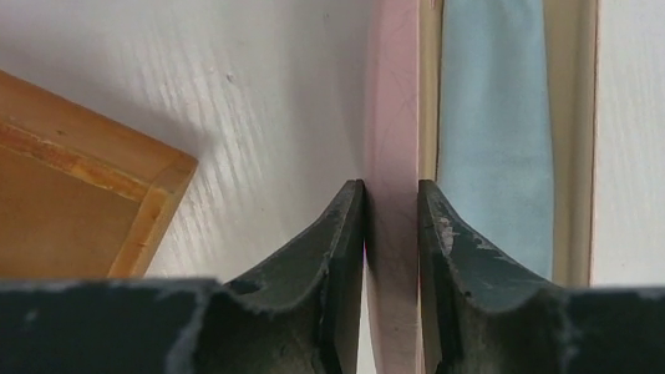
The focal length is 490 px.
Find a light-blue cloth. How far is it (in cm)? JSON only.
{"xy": [496, 147], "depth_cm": 18.8}
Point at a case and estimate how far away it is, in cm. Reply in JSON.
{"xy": [402, 102], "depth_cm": 12.7}
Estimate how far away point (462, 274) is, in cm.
7.8
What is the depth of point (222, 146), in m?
0.187
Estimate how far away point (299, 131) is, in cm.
19.2
